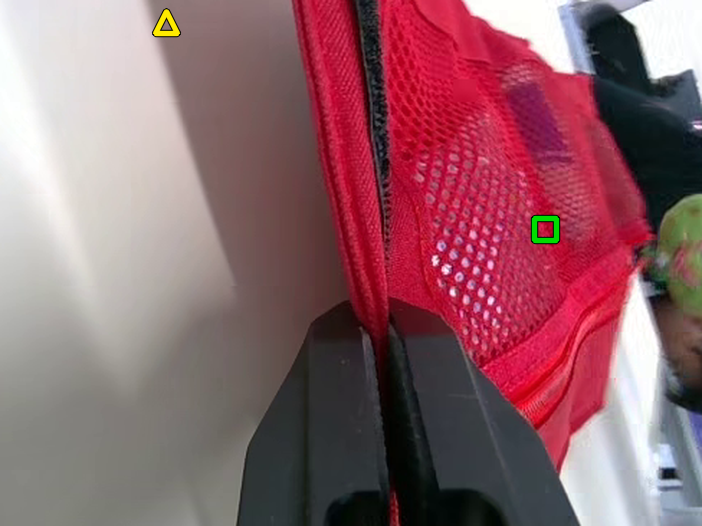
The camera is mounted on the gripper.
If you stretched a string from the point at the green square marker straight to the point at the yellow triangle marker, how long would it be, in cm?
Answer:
13.4 centimeters
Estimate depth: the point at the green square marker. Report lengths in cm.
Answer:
18.7 centimeters
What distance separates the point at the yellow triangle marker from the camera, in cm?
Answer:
9.7 centimeters
